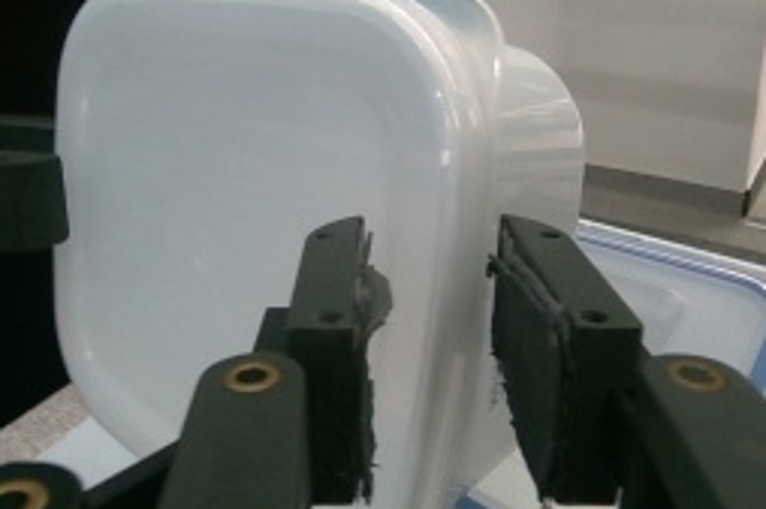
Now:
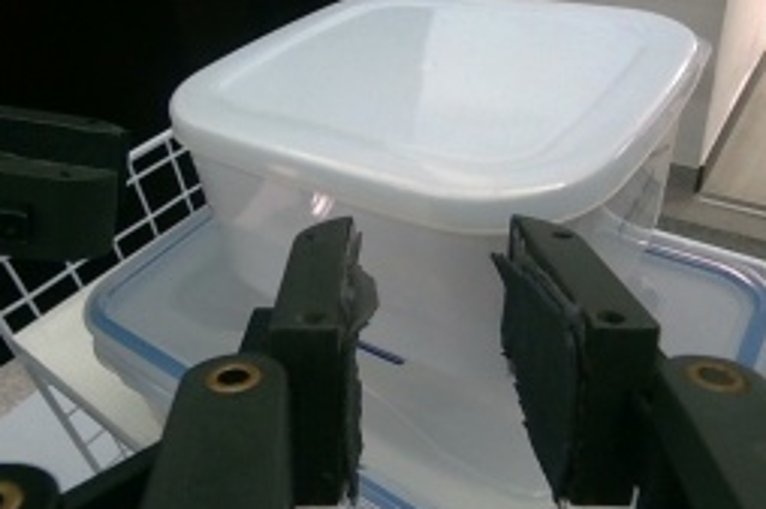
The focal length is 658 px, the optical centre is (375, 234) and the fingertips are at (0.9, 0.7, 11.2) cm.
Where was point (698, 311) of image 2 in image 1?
[723, 322]
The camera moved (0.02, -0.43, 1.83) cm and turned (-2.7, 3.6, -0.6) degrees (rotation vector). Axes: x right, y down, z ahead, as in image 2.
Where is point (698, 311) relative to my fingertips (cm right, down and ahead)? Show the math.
In image 1: (723, 322)
Lens distortion: small
Corrected for the turn = (723, 322) rotated by (2.7, -3.6, 0.6) degrees = (669, 292)
Disparity in x = 669 - 698 = -29 px
Pixels from centre = 669 - 375 = 294 px
Depth = (focal length × move right - pixels from centre × move ahead) / disparity = (658 × 0.02 - 294 × 1.83) / (-29) = (13.16 - 538.02) / (-29) = -524.86 / (-29) = 18.1 cm
Right of the camera = (x - centre x) × depth / focal length = (698 - 375) × 18.1 / 658 = 8.9 cm
Down from the camera = (y - centre y) × depth / focal length = (311 - 234) × 18.1 / 658 = 2.1 cm
From the fingertips = (right, down, depth) - fingertips = (8.9, 2.1, 18.1) - (0.9, 0.7, 11.2) = (8.0, 1.4, 6.9) cm
Between the fingers? no
